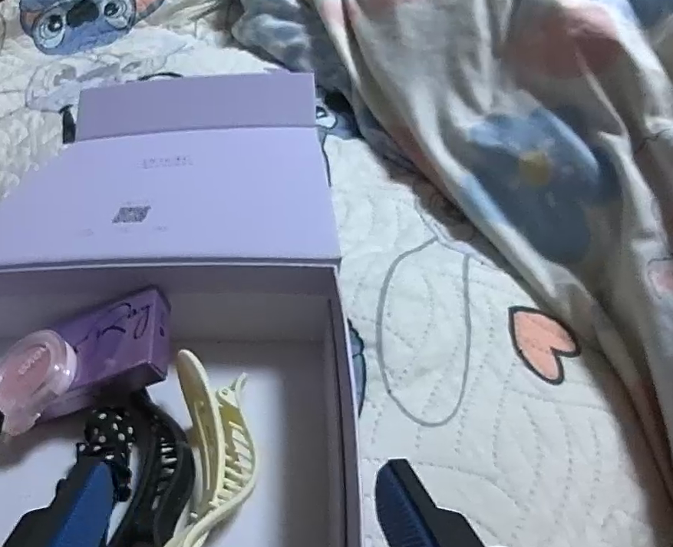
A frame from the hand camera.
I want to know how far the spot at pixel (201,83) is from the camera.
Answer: 39.6 cm.
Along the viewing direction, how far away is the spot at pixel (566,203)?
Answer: 31.0 cm.
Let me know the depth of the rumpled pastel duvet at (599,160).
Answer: 29.6 cm.
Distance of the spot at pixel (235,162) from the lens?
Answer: 31.8 cm.
